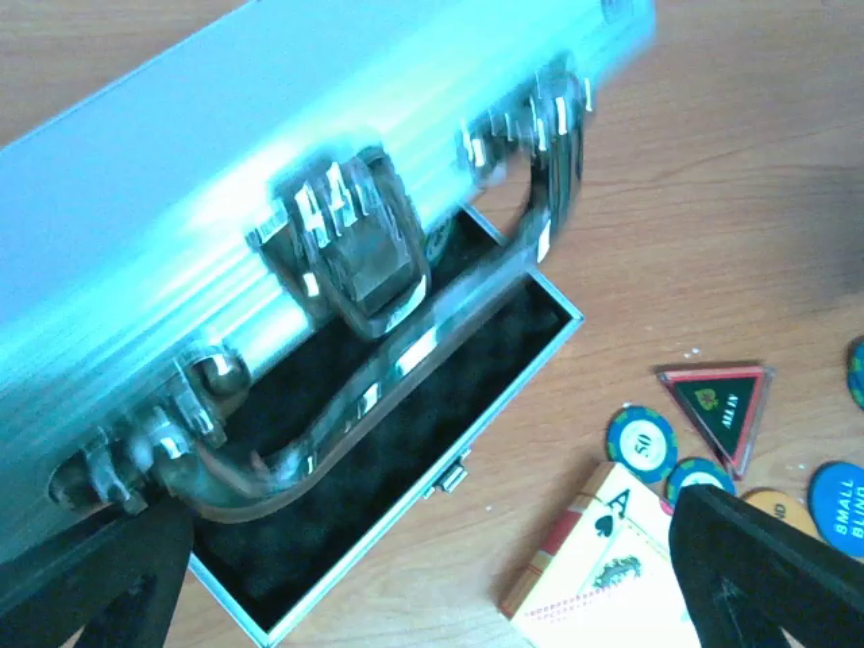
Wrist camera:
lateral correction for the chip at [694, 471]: right by 14.2 centimetres
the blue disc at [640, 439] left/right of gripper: right
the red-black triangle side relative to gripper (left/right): right
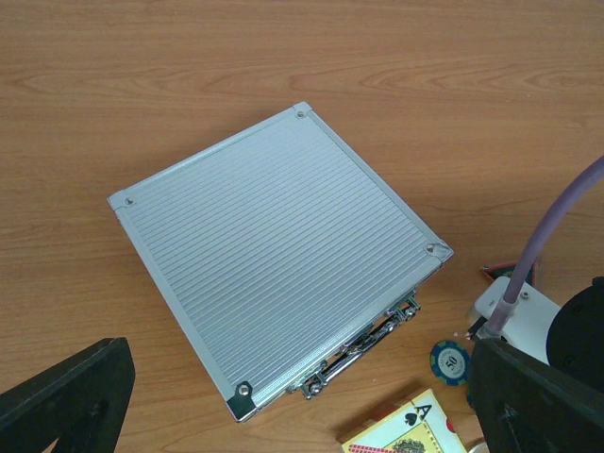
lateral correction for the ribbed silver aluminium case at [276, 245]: left by 1.9 centimetres
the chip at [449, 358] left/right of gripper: right
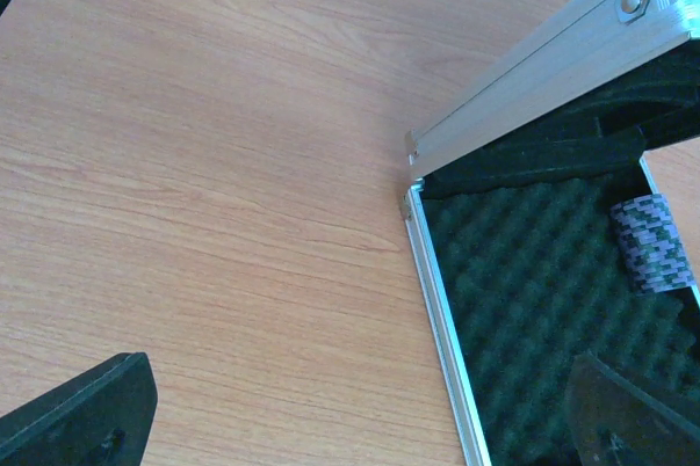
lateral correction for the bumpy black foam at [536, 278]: right by 12.7 centimetres
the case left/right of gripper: right
